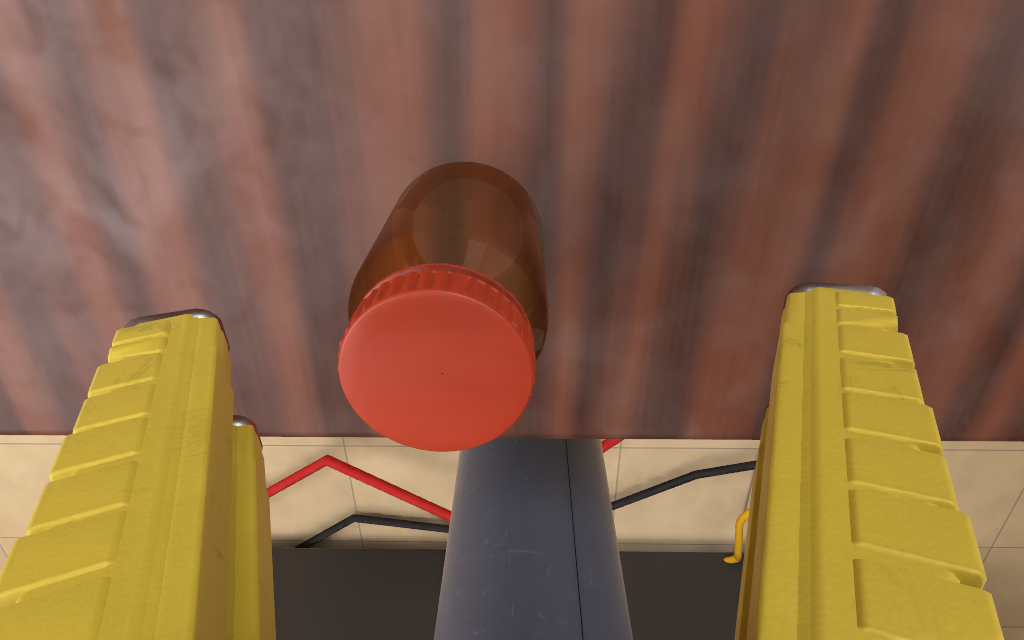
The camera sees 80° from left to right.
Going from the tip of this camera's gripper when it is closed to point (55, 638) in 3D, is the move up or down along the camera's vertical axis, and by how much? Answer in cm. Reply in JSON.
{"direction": "down", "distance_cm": 2.1}

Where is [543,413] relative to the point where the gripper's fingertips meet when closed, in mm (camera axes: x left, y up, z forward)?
(-20, -40, 202)

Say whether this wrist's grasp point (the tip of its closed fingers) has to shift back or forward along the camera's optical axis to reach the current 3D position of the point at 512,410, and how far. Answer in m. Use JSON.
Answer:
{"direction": "forward", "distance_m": 0.049}

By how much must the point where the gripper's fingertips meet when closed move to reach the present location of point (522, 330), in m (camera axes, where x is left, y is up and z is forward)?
(-0.005, 0.010, 0.043)

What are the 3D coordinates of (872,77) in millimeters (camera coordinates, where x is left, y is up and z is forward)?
(-152, 102, 258)

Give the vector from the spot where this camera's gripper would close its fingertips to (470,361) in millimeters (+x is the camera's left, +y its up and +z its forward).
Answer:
(11, 0, 40)

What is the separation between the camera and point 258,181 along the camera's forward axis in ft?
0.94

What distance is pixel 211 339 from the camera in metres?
0.13

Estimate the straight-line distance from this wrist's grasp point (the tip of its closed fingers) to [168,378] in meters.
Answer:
0.07

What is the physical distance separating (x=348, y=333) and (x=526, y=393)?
5.7cm

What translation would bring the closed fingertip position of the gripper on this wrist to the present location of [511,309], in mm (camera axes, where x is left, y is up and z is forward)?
(-2, 16, 41)

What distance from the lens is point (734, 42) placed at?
252mm

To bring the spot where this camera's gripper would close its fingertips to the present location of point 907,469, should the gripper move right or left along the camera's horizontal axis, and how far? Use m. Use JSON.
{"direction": "right", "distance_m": 0.054}

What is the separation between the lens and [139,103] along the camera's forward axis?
0.881ft

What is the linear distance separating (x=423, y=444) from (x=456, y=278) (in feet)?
0.19

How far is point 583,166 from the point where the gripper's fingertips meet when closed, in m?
0.16

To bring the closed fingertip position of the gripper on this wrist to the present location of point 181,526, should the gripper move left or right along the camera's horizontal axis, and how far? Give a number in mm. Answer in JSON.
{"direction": "left", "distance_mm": 42}

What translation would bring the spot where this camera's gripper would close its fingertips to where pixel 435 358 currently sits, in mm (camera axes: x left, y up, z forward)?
(21, 1, 40)

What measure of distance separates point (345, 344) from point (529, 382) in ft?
0.19

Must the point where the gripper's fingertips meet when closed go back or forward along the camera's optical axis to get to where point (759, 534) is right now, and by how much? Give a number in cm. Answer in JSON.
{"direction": "back", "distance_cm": 6.4}
